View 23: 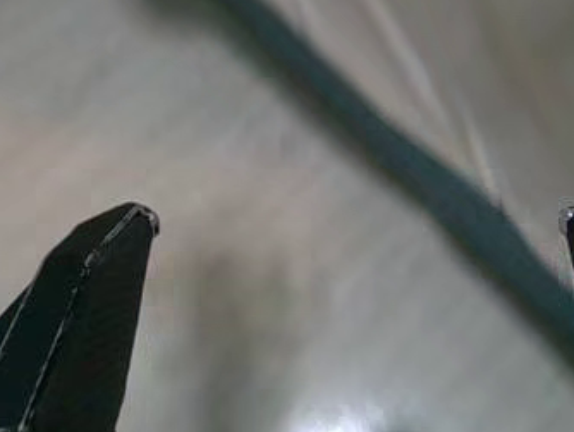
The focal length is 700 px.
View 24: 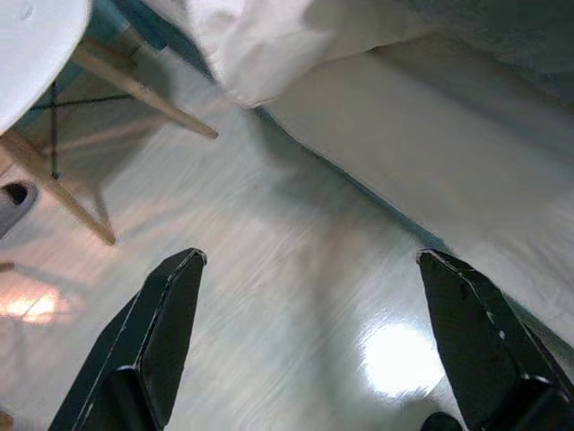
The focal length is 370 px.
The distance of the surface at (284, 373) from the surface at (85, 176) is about 656 millimeters.
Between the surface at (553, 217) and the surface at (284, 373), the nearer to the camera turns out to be the surface at (553, 217).
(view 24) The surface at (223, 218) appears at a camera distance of 792 millimeters.
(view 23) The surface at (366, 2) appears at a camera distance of 388 millimeters.
